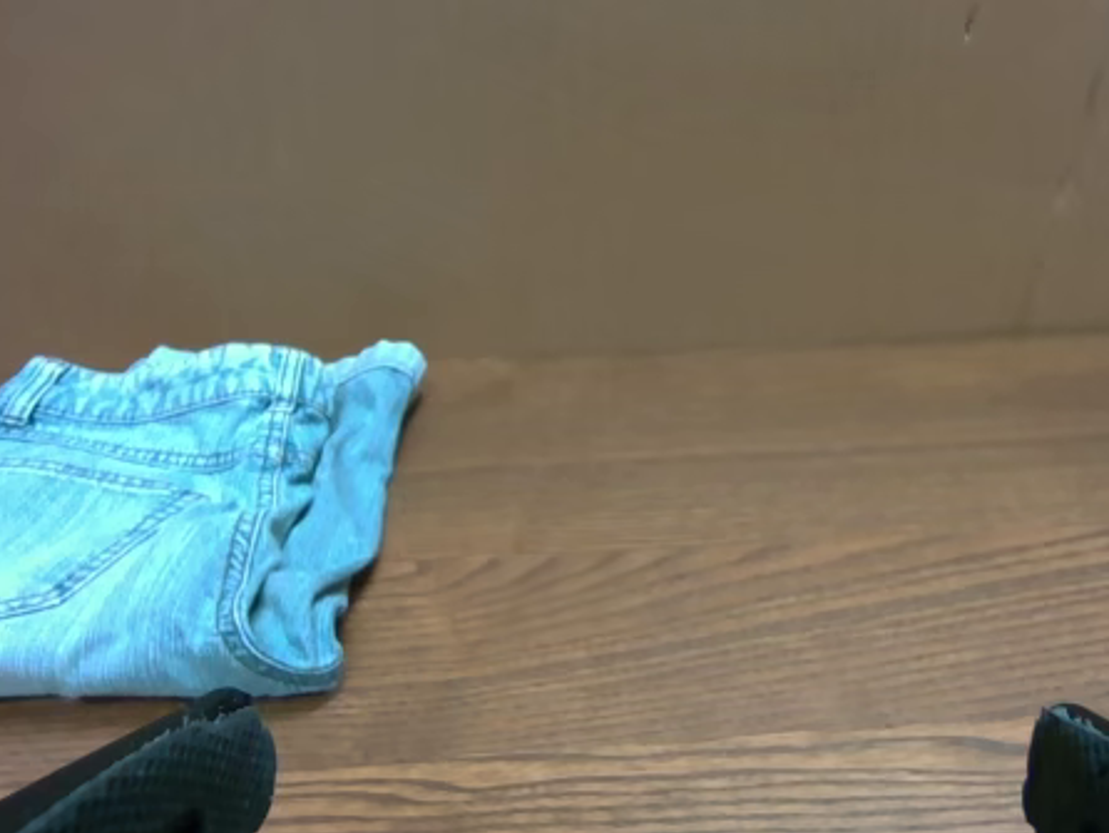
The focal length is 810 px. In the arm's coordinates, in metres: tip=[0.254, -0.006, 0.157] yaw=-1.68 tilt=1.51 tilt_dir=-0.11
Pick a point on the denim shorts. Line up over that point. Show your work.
Denim shorts: pixel (113, 548)
Where the gripper would land: below the image
Offset right in the image: about -0.233 m
Offset up in the image: about 0.214 m
Image right, in the arm's axes = (cos(yaw), sin(yaw)) = (cos(-1.68), sin(-1.68)) = (-0.109, -0.994)
Image up, in the arm's axes = (-sin(yaw), cos(yaw)) = (0.994, -0.109)
Move = offset right * image right + offset up * image up = -0.233 * (-0.109, -0.994) + 0.214 * (0.994, -0.109) = (0.238, 0.208) m
Goal = tip + move = (0.254, -0.006) + (0.238, 0.208) = (0.492, 0.202) m
Distance to move = sqrt(0.238^2 + 0.208^2) = 0.316 m
Lined up already (within 0.02 m)? 0.316 >= 0.02, so no
